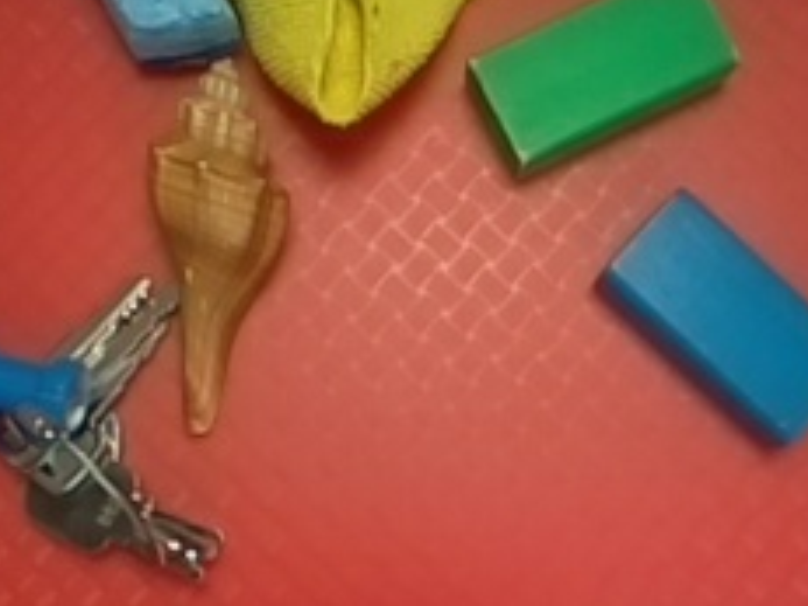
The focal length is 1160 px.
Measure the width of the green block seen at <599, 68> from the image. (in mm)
31 mm.
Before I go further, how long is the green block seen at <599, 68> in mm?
61 mm.
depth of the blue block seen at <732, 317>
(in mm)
279 mm.
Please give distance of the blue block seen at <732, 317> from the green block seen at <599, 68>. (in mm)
67 mm.
